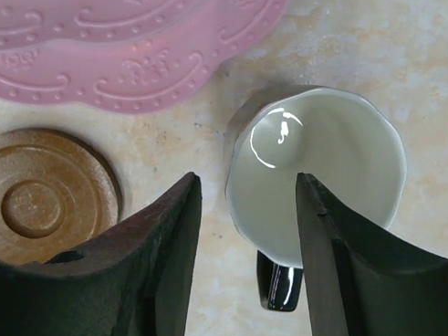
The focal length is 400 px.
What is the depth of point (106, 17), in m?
0.150
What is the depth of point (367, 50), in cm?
28.6
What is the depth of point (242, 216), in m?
0.178
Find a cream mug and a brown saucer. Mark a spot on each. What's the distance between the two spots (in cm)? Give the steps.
Cream mug: at (305, 129), depth: about 27.9 cm
Brown saucer: at (31, 191), depth: about 26.1 cm
Offset across the image: about 18.9 cm
Depth offset = 27.9 - 26.1 = 1.8 cm
Distance = sqrt(offset across the image^2 + depth offset^2) = sqrt(18.9^2 + 1.8^2) = 19.0 cm
